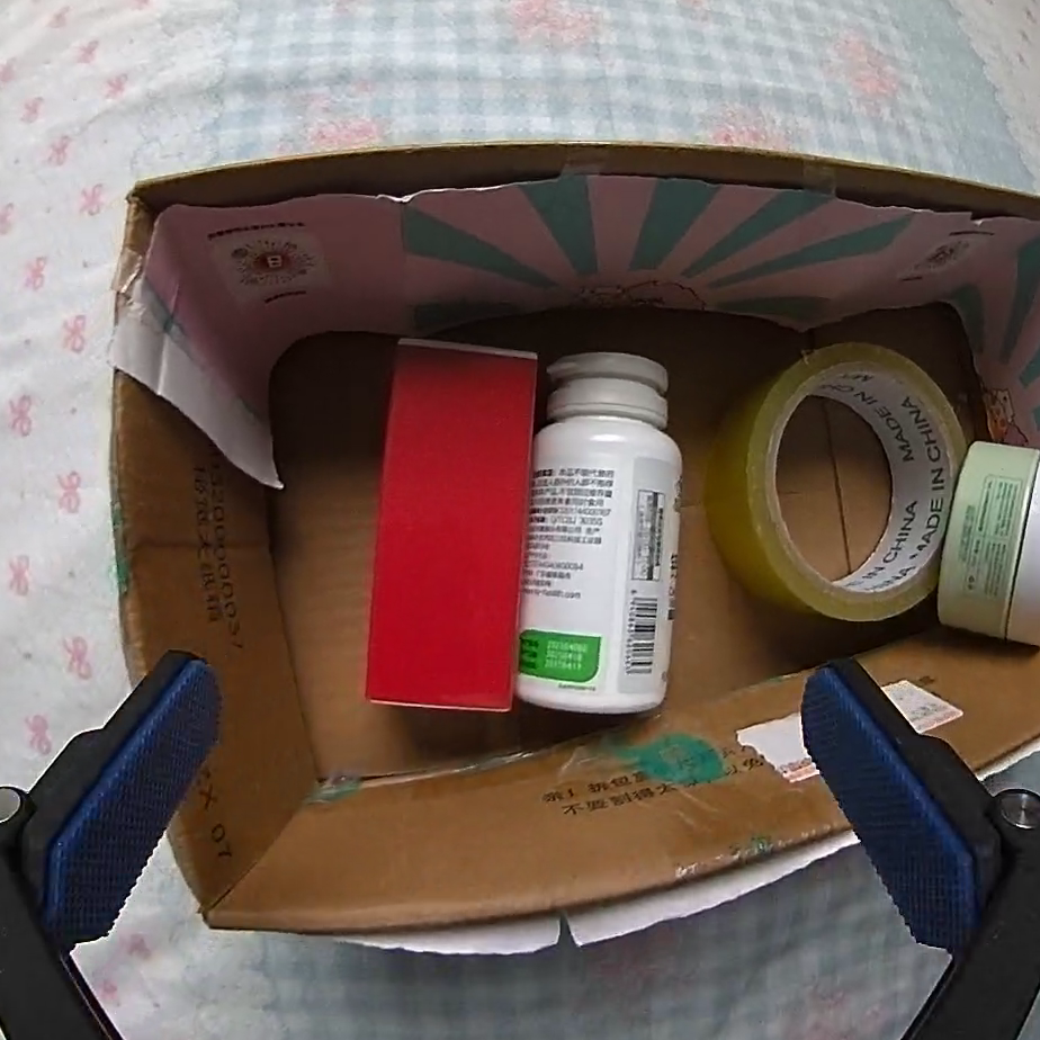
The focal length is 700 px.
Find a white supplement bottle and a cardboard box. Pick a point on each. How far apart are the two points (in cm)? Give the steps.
White supplement bottle: at (598, 606), depth ≈ 18.8 cm
Cardboard box: at (334, 814), depth ≈ 17.4 cm
Offset in the image plane ≈ 9.5 cm
Depth offset = 18.8 - 17.4 = 1.4 cm
Total distance = √(offset in the image plane² + depth offset²) = √(9.5² + 1.4²) = 9.6 cm
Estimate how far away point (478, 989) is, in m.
0.20
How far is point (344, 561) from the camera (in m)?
0.22
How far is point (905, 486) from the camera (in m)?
0.24
